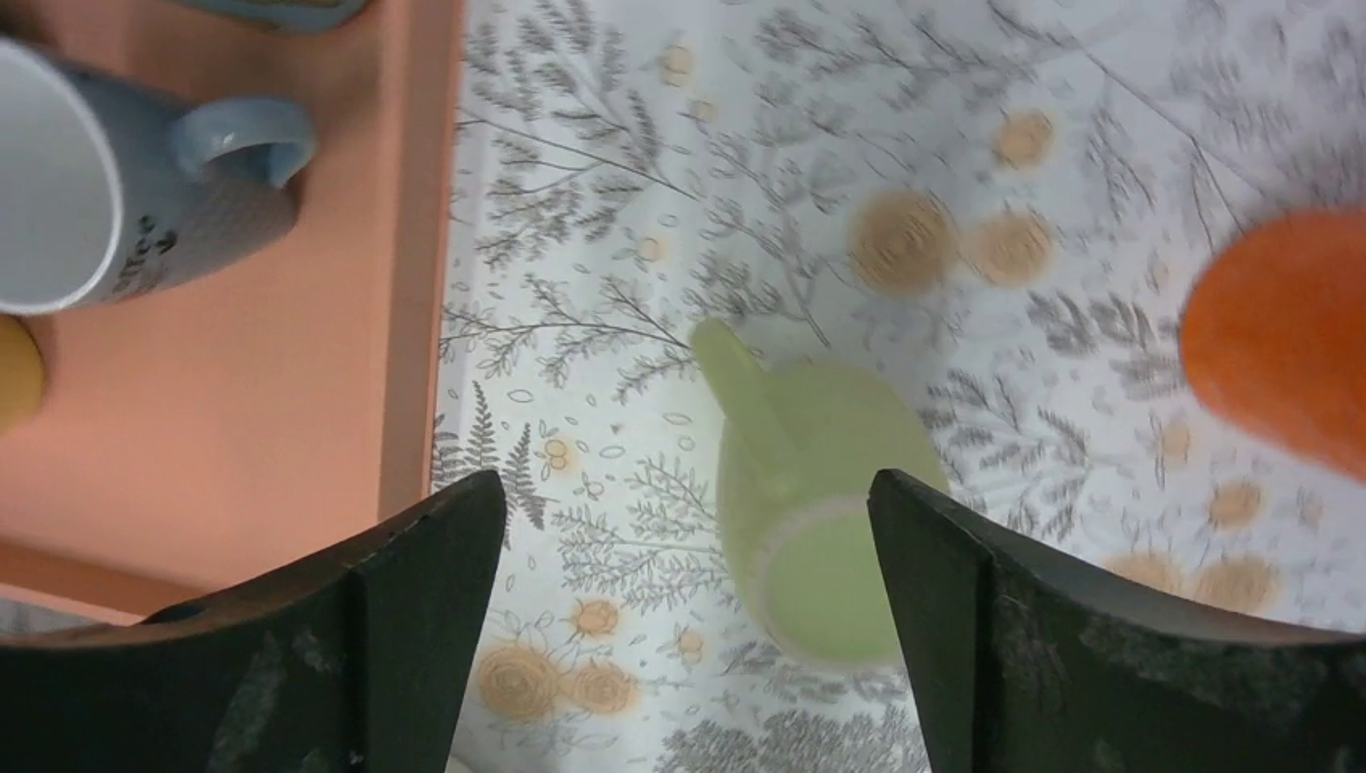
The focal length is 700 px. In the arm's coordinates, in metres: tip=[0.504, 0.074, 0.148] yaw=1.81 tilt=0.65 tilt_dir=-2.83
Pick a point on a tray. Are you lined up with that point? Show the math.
Tray: pixel (224, 443)
Where the gripper would land if lowered vertically: (708, 366)
Gap right in the image ~ -0.207 m
Gap up in the image ~ -0.034 m
Image right, in the arm's axes = (cos(yaw), sin(yaw)) = (cos(1.81), sin(1.81)) = (-0.237, 0.972)
Image up, in the arm's axes = (-sin(yaw), cos(yaw)) = (-0.972, -0.237)
Move = gap right * image right + gap up * image up = -0.207 * (-0.237, 0.972) + (-0.034) * (-0.972, -0.237) = (0.082, -0.193) m
Target = tip + move = (0.504, 0.074) + (0.082, -0.193) = (0.586, -0.119) m
Length of the move = sqrt(0.082**2 + (-0.193)**2) = 0.210 m
Lined up (within 0.02 m)? 0.210 >= 0.02, so no
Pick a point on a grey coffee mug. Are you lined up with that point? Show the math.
Grey coffee mug: pixel (144, 177)
Where the gripper would land if lowered vertically: (708, 366)
Gap right in the image ~ -0.147 m
Gap up in the image ~ 0.067 m
Image right, in the arm's axes = (cos(yaw), sin(yaw)) = (cos(1.81), sin(1.81)) = (-0.237, 0.972)
Image up, in the arm's axes = (-sin(yaw), cos(yaw)) = (-0.972, -0.237)
Move = gap right * image right + gap up * image up = -0.147 * (-0.237, 0.972) + 0.067 * (-0.972, -0.237) = (-0.030, -0.159) m
Target = tip + move = (0.504, 0.074) + (-0.030, -0.159) = (0.474, -0.085) m
Length of the move = sqrt((-0.030)**2 + (-0.159)**2) = 0.162 m
Lined up (within 0.02 m)? 0.162 >= 0.02, so no
